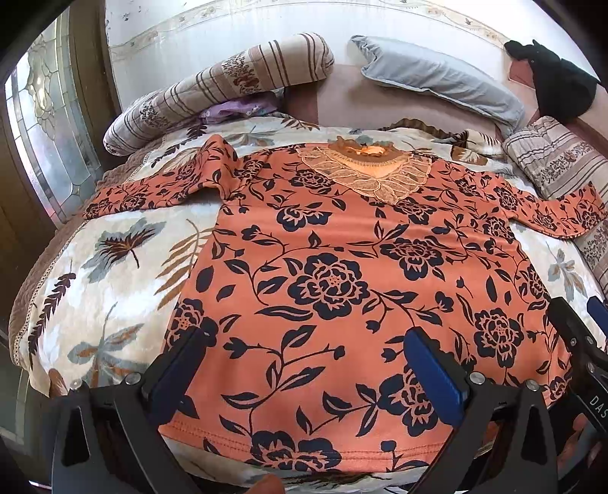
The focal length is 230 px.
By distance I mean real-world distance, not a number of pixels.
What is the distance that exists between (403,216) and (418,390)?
0.229 meters

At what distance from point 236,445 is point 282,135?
595 millimetres

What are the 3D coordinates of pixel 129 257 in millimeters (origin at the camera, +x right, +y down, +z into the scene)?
(-241, -5, 259)

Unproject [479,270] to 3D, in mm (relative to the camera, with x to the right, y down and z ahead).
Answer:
(210, 11, 221)

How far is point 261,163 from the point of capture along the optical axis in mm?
393

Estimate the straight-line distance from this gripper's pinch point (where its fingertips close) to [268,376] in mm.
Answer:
73

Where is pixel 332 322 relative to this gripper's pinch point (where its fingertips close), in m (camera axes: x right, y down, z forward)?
(0.025, 0.018, 0.067)

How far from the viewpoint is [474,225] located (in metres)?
0.297

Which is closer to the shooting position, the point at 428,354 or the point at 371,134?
the point at 428,354

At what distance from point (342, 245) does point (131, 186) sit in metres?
0.491

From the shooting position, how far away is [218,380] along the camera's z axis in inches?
6.54

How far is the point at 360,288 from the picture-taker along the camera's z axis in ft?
0.710

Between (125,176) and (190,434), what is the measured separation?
0.621 m

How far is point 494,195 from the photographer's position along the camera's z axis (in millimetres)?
346

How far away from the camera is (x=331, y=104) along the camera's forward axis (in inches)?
21.93

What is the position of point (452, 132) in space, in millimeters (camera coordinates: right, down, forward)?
(447, -386, 517)

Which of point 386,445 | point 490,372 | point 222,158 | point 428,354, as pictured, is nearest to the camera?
point 428,354

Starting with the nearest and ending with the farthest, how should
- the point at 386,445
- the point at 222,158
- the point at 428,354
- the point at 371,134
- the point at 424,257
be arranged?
the point at 428,354 → the point at 386,445 → the point at 424,257 → the point at 222,158 → the point at 371,134

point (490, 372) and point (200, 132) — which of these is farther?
point (200, 132)

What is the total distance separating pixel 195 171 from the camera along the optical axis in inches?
15.24

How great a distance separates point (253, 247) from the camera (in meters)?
0.258

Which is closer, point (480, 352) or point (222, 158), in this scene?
point (480, 352)

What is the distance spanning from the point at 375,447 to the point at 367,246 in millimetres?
200

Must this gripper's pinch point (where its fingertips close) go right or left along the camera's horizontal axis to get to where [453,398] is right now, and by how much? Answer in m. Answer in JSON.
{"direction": "right", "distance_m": 0.052}

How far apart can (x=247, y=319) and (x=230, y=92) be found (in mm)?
573

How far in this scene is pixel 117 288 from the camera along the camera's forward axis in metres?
0.225

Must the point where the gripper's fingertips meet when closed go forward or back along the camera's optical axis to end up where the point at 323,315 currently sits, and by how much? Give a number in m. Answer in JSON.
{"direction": "forward", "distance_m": 0.072}
